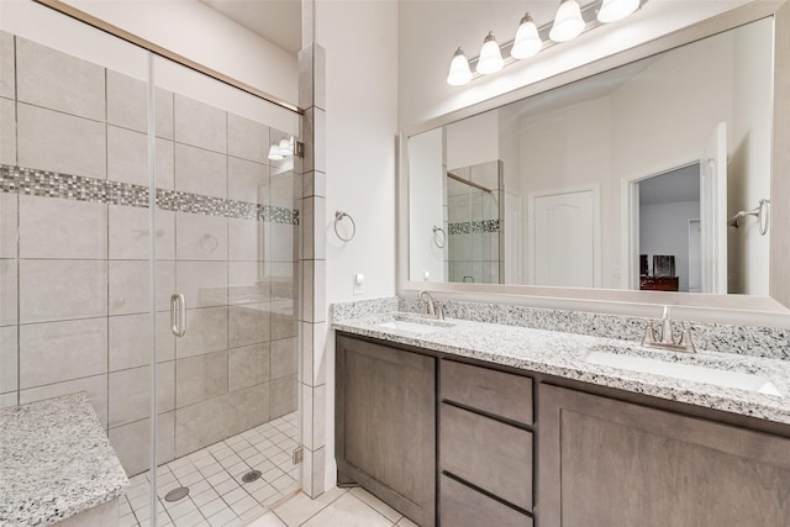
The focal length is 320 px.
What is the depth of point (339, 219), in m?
1.872
